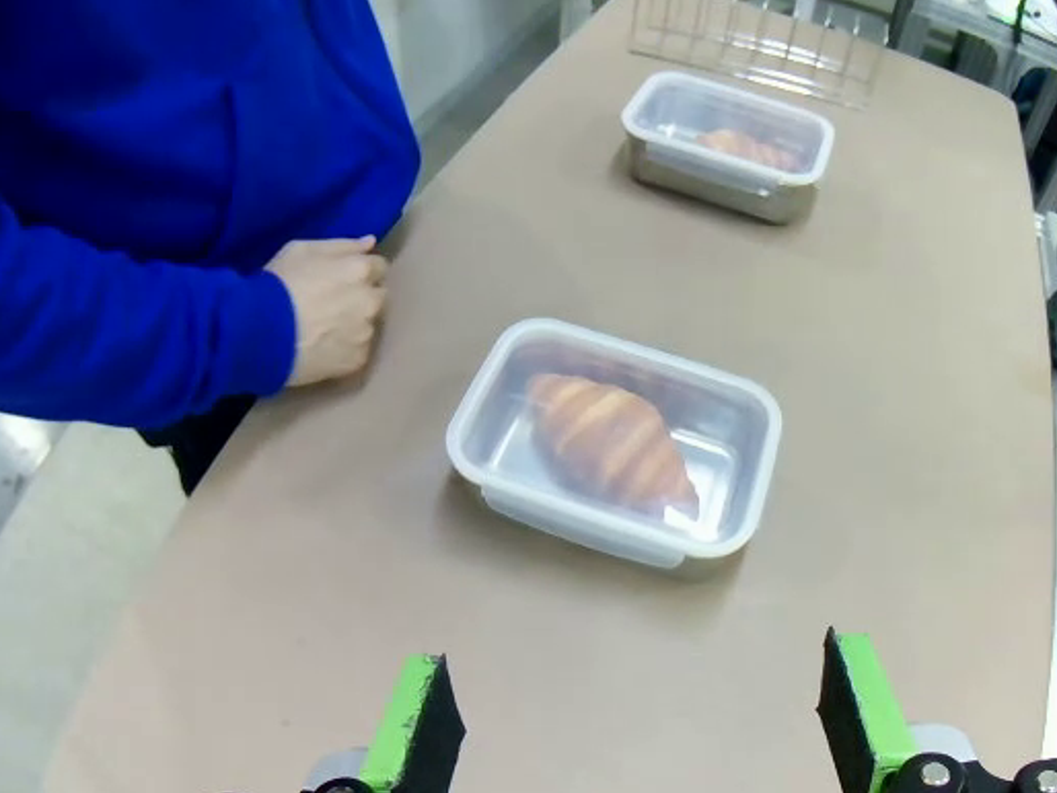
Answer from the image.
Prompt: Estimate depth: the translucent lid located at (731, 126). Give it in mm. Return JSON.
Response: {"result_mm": 711}

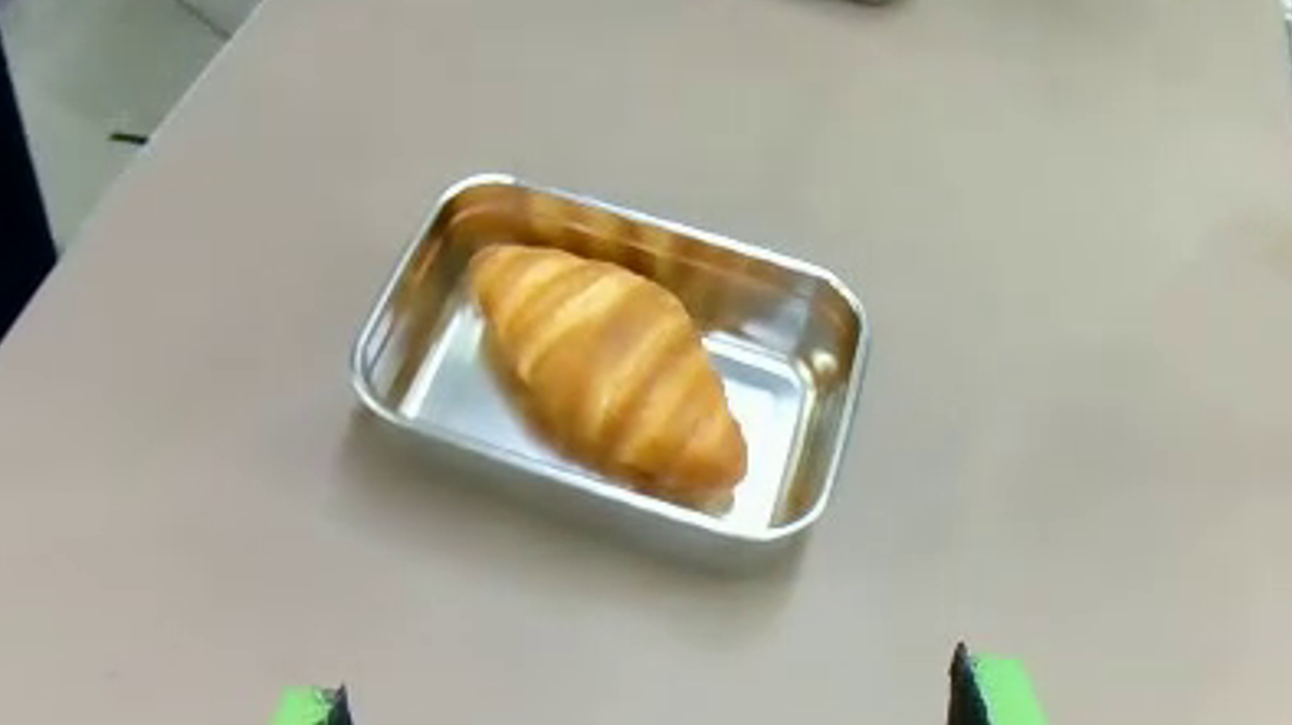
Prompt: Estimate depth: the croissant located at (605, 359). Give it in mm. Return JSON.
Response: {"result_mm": 465}

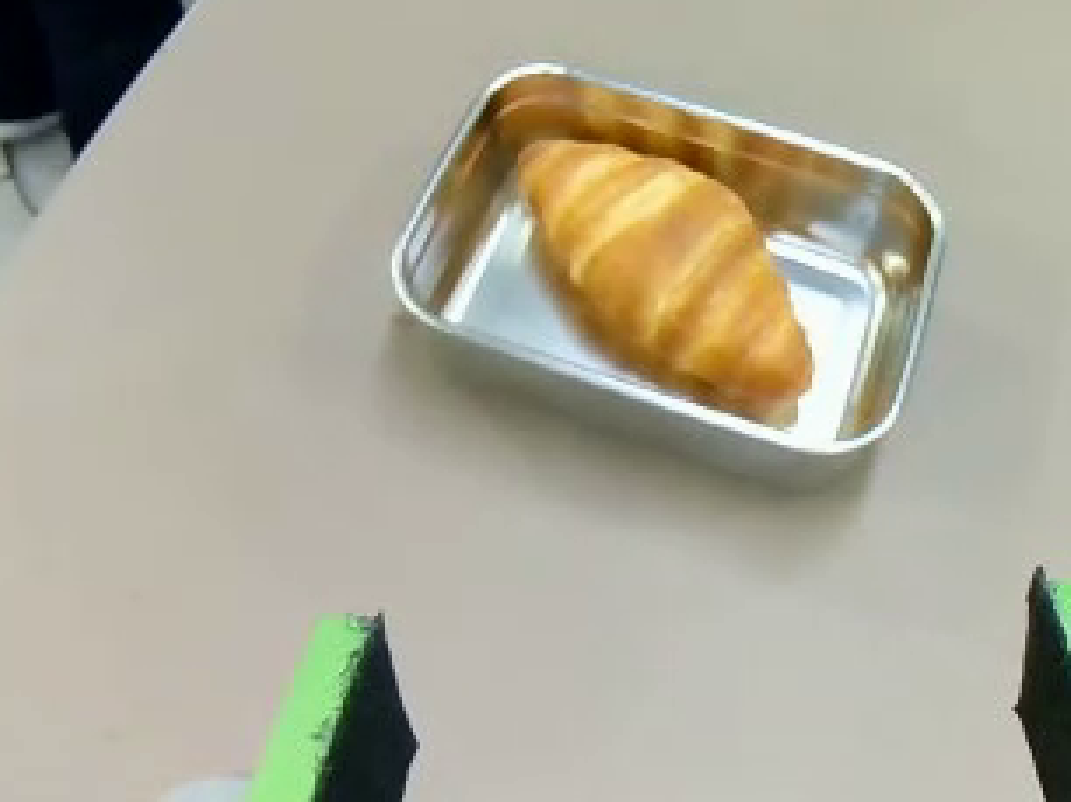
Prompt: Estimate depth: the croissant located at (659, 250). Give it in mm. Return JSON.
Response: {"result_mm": 467}

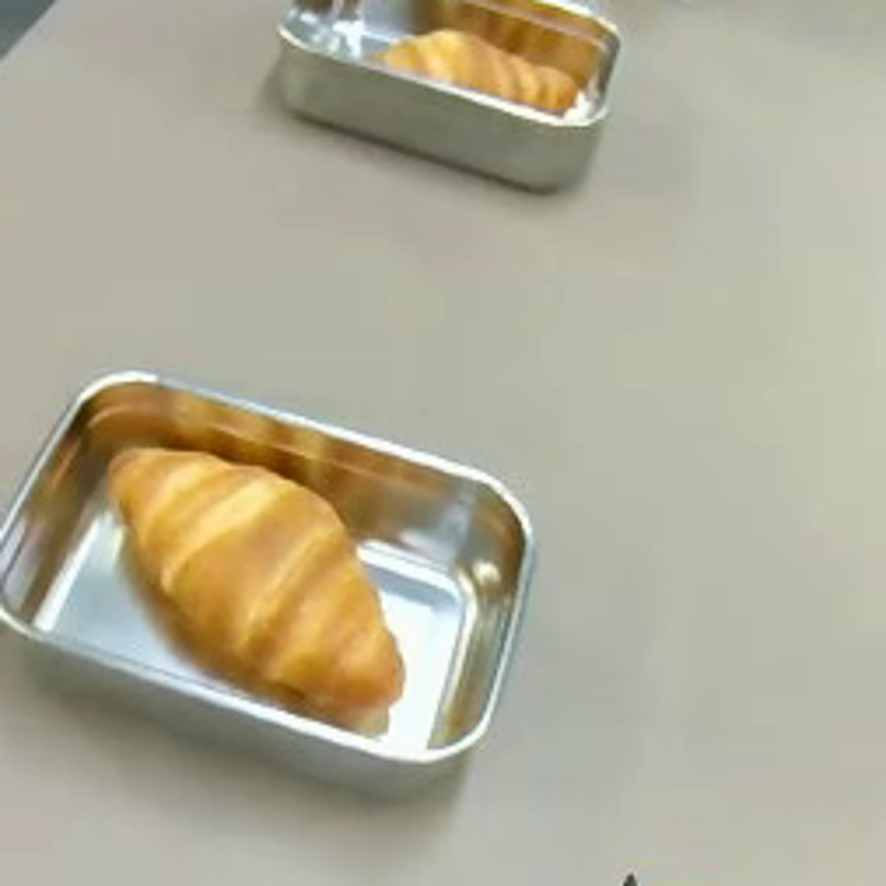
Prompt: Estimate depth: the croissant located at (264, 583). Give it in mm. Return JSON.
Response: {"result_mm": 463}

